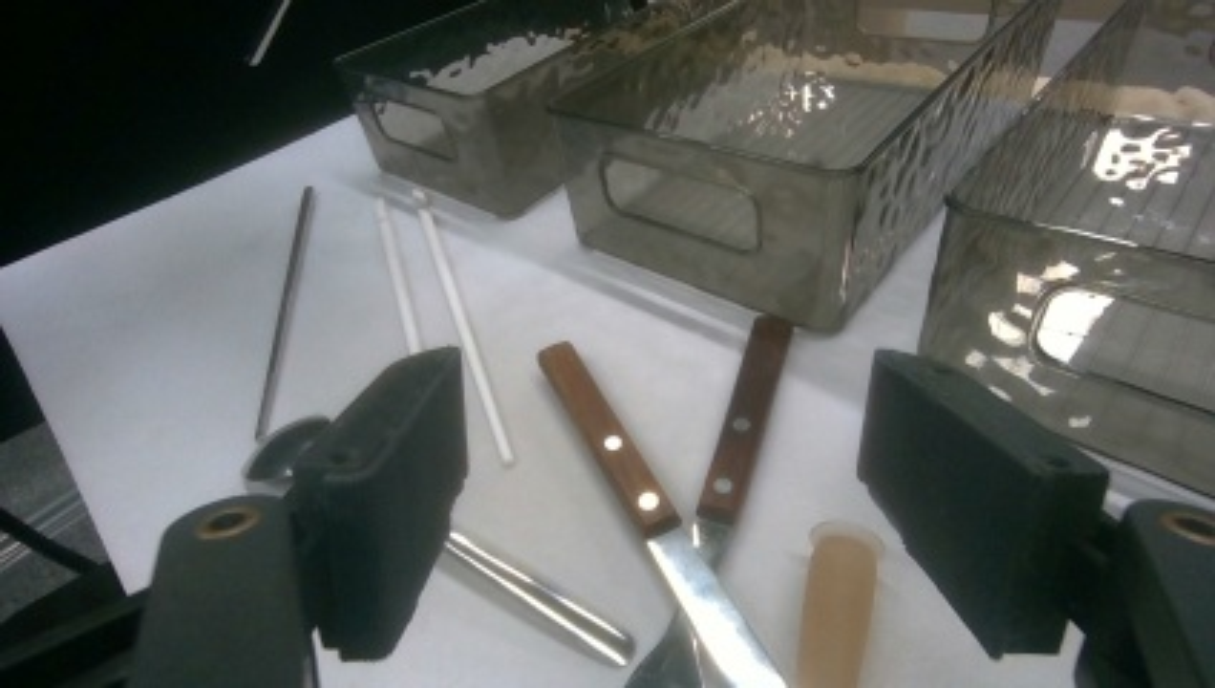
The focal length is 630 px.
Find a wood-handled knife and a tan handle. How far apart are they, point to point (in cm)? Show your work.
Wood-handled knife: at (735, 652), depth ≈ 16.9 cm
Tan handle: at (841, 580), depth ≈ 17.0 cm
Offset across the image ≈ 3.5 cm
Depth offset = 17.0 - 16.9 = 0.1 cm
Straight-line distance = √(offset across the image² + depth offset²) = √(3.5² + 0.1²) = 3.5 cm
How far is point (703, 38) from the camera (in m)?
0.36
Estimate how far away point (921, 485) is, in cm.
8.6
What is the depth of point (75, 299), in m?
0.38
